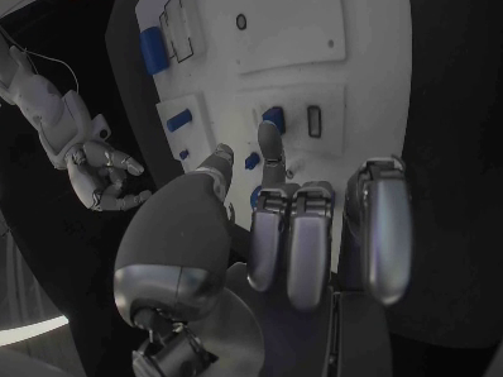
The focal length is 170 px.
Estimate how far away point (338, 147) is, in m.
0.138
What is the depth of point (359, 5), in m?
0.085
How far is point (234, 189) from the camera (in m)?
0.293
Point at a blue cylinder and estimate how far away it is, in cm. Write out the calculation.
Pixel: (152, 46)
Opposite edges: (147, 29), (159, 72)
Apparent size = √((159 - 147)² + (72 - 29)²) = 45 px
Real size ≈ 6.1 cm
Depth = focal length · real size / apparent size = 170 · 6.1 / 45 = 23.0 cm
